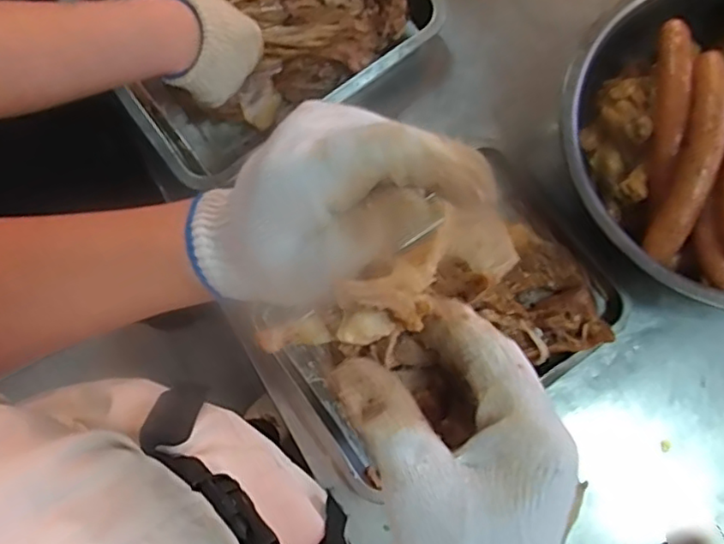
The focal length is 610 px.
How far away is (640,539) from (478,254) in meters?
0.471

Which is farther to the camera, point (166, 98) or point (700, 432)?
point (166, 98)

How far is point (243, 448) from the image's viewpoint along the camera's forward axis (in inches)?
18.72

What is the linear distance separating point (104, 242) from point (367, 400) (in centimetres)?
16.3

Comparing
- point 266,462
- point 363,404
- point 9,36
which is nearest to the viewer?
point 363,404

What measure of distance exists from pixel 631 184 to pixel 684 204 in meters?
0.058

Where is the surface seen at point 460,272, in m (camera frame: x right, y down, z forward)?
(0.049, 0.000, 0.305)

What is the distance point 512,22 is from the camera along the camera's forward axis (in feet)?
2.365

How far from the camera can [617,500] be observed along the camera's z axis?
621mm

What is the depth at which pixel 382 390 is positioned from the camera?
249mm

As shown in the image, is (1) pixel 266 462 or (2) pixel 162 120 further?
(2) pixel 162 120

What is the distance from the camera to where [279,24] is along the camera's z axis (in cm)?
63.6

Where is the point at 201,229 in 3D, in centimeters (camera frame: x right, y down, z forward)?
(-7.8, -2.1, 29.8)

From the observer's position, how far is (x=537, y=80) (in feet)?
2.297

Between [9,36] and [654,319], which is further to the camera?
[654,319]

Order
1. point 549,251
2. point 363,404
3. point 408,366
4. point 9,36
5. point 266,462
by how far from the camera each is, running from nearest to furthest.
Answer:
point 363,404 < point 408,366 < point 9,36 < point 266,462 < point 549,251

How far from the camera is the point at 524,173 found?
2.274ft

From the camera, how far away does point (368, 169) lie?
22.9cm

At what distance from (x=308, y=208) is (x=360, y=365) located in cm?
6.8

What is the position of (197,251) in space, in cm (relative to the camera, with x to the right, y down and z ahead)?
(-7.9, -1.0, 29.5)

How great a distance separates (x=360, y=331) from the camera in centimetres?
25.0

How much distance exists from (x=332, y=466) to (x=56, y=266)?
1.318ft

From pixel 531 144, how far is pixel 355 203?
51.2 centimetres
